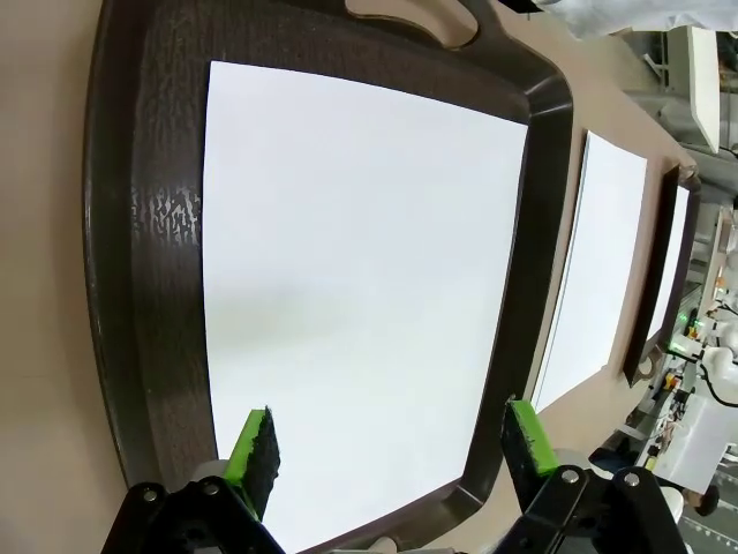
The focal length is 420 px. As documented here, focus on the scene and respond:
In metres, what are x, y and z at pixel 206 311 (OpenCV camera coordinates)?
(-0.070, 0.013, 0.173)

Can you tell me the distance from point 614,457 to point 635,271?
2.35 metres

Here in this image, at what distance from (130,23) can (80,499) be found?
214 mm

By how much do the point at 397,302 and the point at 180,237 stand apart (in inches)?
5.03

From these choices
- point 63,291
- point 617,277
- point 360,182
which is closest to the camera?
point 63,291

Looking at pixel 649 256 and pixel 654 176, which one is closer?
pixel 654 176

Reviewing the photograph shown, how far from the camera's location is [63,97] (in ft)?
0.38

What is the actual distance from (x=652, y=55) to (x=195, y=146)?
3873 mm

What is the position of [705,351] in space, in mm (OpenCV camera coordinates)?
(1896, 398, 1759)

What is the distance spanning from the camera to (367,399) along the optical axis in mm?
247

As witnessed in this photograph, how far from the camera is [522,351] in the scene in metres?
0.31

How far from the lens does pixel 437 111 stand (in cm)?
21.9

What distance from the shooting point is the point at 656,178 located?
510 millimetres

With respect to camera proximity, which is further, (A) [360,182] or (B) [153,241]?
(A) [360,182]

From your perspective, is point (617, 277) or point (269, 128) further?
point (617, 277)

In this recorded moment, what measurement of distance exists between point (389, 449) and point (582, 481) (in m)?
0.20

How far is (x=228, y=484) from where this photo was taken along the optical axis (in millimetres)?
91

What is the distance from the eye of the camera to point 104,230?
0.414 feet

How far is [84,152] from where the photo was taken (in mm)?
110

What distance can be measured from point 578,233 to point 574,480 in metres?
0.33

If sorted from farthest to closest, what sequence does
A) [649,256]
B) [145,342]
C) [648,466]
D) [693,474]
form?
[648,466]
[693,474]
[649,256]
[145,342]

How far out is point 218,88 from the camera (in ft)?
0.49

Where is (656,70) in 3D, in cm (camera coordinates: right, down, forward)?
(246.3, -177.4, 260.0)
